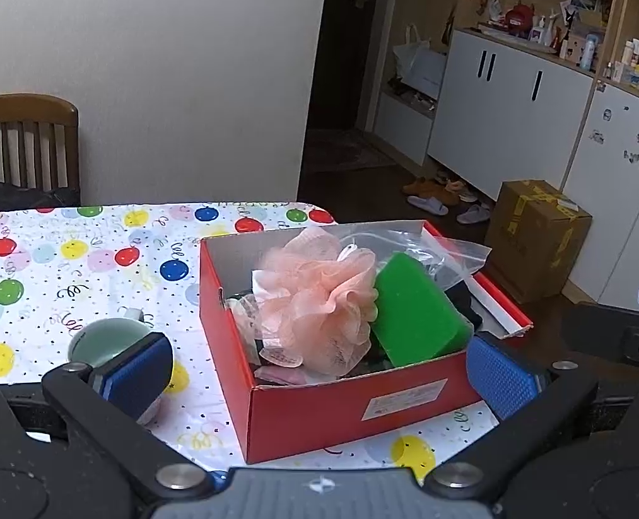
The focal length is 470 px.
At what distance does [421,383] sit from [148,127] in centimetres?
117.7

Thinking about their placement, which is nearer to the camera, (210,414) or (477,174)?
(210,414)

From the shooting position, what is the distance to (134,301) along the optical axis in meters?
0.533

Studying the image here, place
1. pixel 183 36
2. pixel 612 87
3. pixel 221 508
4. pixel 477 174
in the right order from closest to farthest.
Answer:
pixel 221 508, pixel 183 36, pixel 612 87, pixel 477 174

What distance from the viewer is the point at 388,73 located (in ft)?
9.979

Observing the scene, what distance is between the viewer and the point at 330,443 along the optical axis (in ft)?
1.325

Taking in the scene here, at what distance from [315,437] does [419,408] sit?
0.104 m

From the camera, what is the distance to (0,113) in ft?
3.356

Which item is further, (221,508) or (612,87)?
(612,87)

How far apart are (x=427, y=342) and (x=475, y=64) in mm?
2290

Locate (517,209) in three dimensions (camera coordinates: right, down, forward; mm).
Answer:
(827, -198, 1846)

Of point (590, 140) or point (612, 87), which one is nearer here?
point (612, 87)

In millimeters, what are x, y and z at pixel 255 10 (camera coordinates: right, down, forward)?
(-185, -711, 1214)

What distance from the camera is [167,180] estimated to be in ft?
4.604

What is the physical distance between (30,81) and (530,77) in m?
2.050

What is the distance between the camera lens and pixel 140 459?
6.4 centimetres

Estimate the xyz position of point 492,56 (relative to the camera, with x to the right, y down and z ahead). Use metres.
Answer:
(0.892, -1.025, 2.142)

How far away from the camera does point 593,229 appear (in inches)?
70.22

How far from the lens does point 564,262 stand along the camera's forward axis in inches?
72.71

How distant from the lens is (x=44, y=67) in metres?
1.048

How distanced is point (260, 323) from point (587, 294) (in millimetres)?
1905

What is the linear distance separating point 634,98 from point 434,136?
4.356 feet

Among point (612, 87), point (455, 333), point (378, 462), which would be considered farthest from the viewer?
point (612, 87)
